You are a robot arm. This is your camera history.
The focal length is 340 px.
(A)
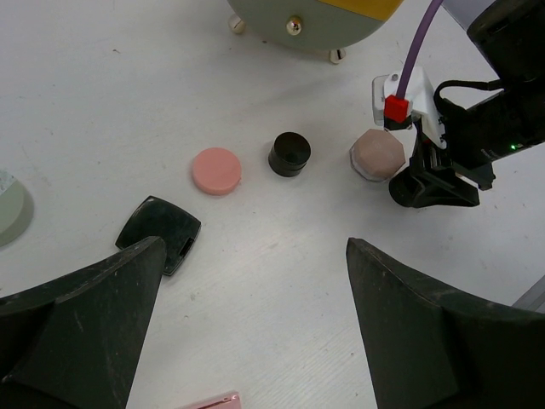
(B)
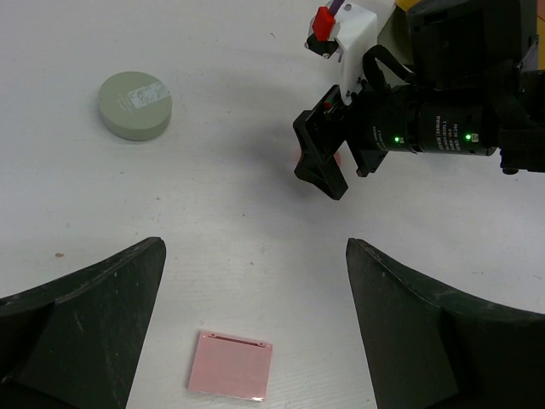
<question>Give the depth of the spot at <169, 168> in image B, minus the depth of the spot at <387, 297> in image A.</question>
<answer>27.3 centimeters</answer>
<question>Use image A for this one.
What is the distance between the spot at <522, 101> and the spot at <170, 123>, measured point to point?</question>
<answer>35.4 centimeters</answer>
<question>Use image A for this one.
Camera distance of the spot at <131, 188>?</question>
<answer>36.4 centimeters</answer>
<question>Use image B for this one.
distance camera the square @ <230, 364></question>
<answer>31.4 centimeters</answer>
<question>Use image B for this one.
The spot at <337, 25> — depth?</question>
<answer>26.2 centimeters</answer>
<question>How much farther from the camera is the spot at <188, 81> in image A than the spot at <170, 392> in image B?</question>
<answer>13.7 centimeters</answer>
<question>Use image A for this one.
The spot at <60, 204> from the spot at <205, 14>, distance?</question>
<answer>34.0 centimeters</answer>
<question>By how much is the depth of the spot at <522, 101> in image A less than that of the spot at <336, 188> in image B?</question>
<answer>7.6 centimeters</answer>
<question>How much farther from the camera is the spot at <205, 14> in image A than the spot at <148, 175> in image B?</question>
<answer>12.5 centimeters</answer>
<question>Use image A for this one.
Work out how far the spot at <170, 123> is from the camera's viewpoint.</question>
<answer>40.6 centimeters</answer>
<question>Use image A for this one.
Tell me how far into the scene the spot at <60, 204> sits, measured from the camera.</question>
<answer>34.1 centimeters</answer>
